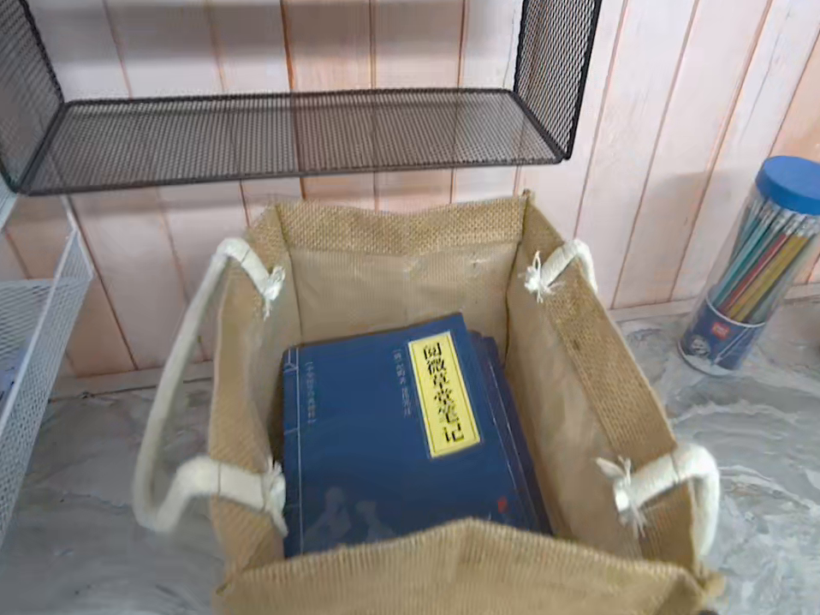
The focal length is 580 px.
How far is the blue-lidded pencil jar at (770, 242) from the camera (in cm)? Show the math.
Physical span ≈ 20.8 cm
Opposite edges: (700, 368), (815, 162)
Span in pixels = √((815 - 700)² + (368 - 162)²) = 236 px
Depth = focal length × physical span / span in pixels = 580 × 20.8 / 236 = 51.1 cm
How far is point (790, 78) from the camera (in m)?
0.562
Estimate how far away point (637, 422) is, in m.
0.275
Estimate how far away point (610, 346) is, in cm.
29.9
